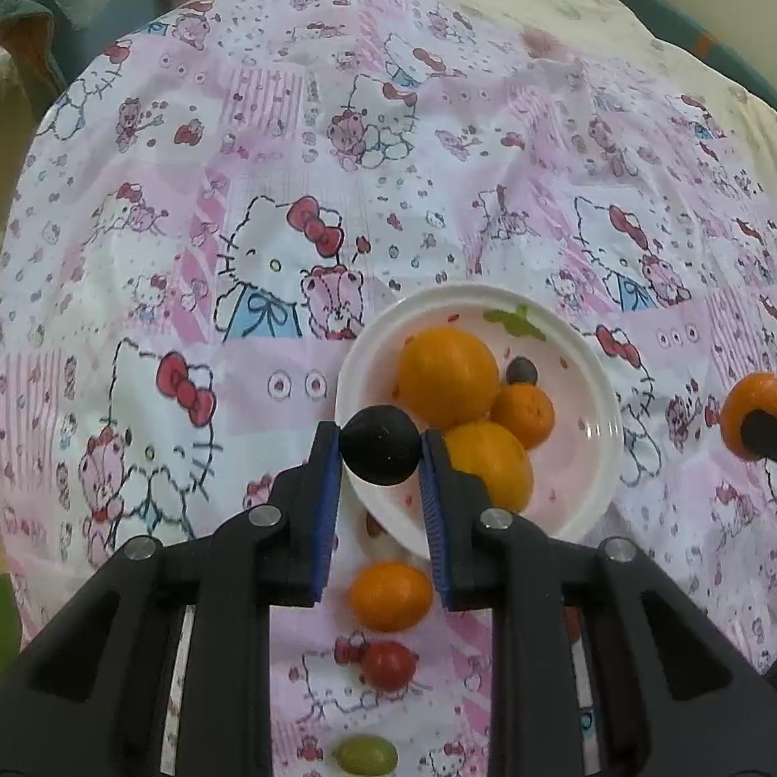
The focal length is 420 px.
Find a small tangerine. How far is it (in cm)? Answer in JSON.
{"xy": [524, 416], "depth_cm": 24.1}
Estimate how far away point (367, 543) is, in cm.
21.4
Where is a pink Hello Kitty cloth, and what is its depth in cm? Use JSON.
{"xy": [309, 186], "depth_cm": 33.0}
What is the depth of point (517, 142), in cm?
37.7
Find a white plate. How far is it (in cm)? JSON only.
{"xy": [591, 488], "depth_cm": 23.4}
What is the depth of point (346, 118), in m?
0.378
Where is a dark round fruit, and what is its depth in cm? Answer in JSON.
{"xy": [381, 445], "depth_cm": 10.9}
